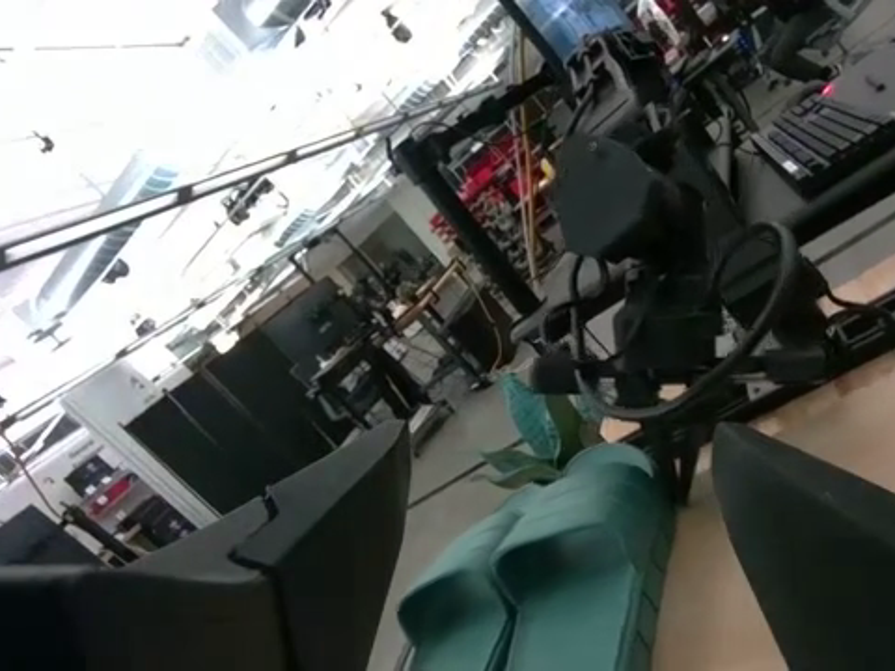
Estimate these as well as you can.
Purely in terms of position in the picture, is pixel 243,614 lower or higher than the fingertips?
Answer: lower
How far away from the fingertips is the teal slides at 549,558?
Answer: 336 millimetres
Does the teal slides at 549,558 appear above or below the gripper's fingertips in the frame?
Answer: below
